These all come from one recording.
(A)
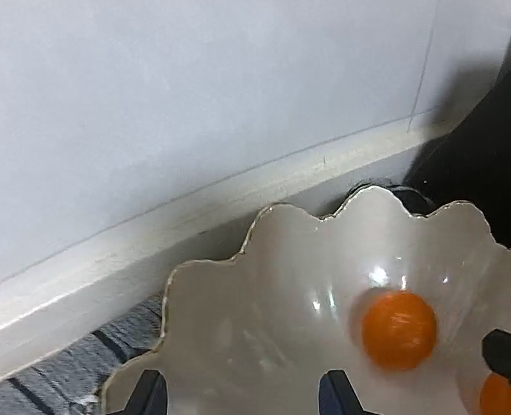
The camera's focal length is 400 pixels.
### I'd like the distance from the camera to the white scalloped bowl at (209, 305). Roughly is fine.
0.19 m

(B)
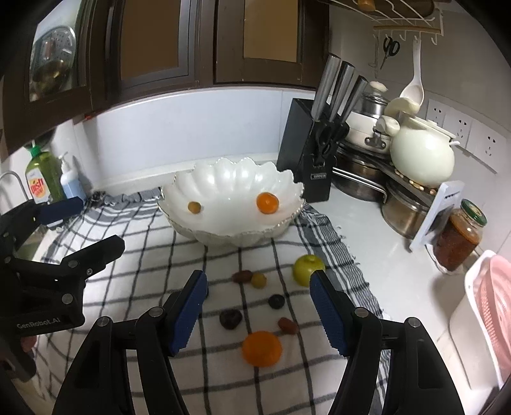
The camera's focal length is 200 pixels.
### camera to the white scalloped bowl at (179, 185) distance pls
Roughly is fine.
0.41 m

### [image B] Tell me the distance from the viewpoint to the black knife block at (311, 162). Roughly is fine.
0.40 m

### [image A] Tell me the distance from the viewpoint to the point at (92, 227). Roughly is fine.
0.21 m

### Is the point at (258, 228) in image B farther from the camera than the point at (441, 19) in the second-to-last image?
yes

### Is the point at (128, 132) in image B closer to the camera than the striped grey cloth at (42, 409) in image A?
no

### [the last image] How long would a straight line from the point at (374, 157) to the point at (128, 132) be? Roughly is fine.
0.62 m

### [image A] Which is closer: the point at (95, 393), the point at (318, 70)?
the point at (95, 393)

